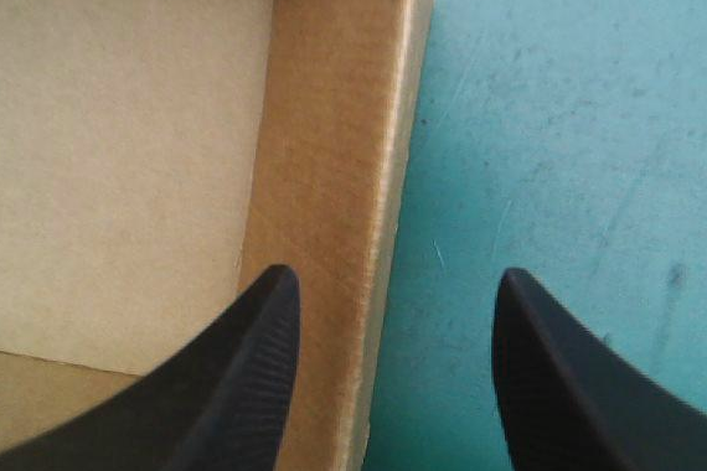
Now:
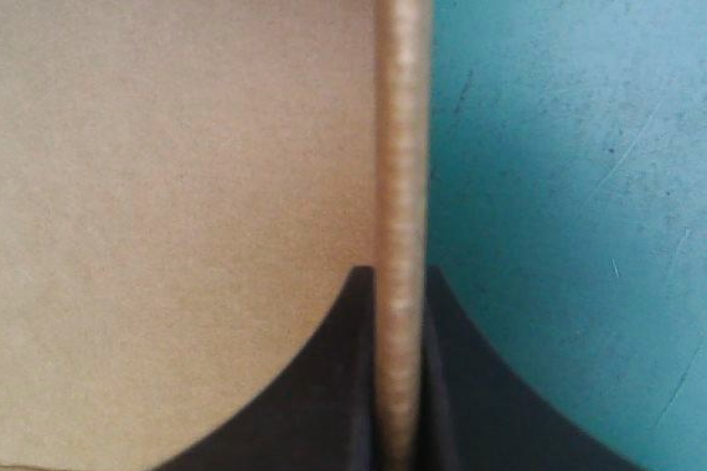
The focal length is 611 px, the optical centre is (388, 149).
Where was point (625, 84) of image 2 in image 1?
[433, 44]
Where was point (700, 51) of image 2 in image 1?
[507, 1]
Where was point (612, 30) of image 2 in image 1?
out of view
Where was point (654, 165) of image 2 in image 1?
[470, 134]
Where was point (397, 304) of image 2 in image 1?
moved
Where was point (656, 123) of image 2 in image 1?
[469, 86]
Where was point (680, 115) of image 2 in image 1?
[492, 76]
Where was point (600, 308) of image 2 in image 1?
[428, 297]
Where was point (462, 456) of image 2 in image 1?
on the gripper
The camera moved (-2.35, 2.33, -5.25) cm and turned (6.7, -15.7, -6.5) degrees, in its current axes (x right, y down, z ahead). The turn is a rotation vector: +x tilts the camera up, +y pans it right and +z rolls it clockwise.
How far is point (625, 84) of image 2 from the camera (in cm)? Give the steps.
Match in image 1: (433, 44)
Lens distortion: small
Corrected for the turn = (433, 44) rotated by (-6.7, 15.7, 6.5) degrees = (616, 128)
Disparity in y = 128 - 84 = 44 px
Pixels from centre = 128 - 149 = -21 px
Depth = (focal length * move down - pixels from centre * move ahead) / disparity = (611 * 2.33 - (-21) * (-5.25)) / 44 = (1423.63 - 110.25) / 44 = 1313.38 / 44 = 29.8 cm
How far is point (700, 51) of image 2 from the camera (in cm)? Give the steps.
Match in image 1: (507, 1)
Lens distortion: small
Corrected for the turn = (507, 1) rotated by (-6.7, 15.7, 6.5) degrees = (705, 90)
Disparity in y = 90 - 51 = 39 px
Pixels from centre = 90 - 149 = -59 px
Depth = (focal length * move down - pixels from centre * move ahead) / disparity = (611 * 2.33 - (-59) * (-5.25)) / 39 = (1423.63 - 309.75) / 39 = 1113.88 / 39 = 28.6 cm
